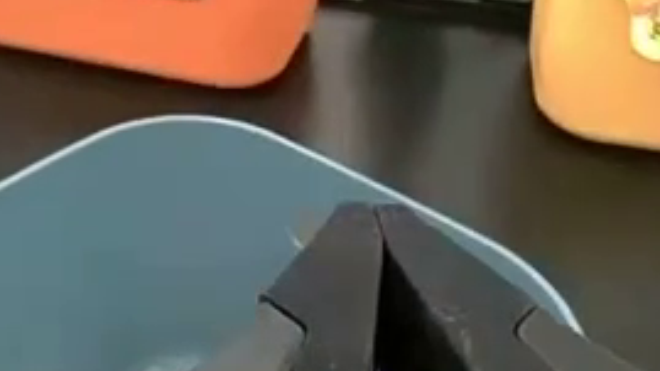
Q1. What's the camera depth reading for the point at [339, 273]? Give it in inches.
A1. 3 in

Q2. How far is the point at [504, 298] from me, looking through this camera? Give it in inches.
A2. 3 in

Q3. Let me know the depth of the point at [106, 276]. Give it in inches.
A3. 12 in

Q4. Compute the depth of the point at [298, 131] in camera coordinates. Give it in inches.
A4. 20 in

Q5. Please report the distance between the lens and the point at [555, 111]. Give it in inches.
A5. 21 in

Q6. In terms of distance to the camera, which is greater: the point at [364, 219] or the point at [607, 315]?
A6. The point at [607, 315]

Q7. Please compute the straight-line distance between the point at [339, 273] and the point at [555, 111]. Give it in inches.
A7. 19 in

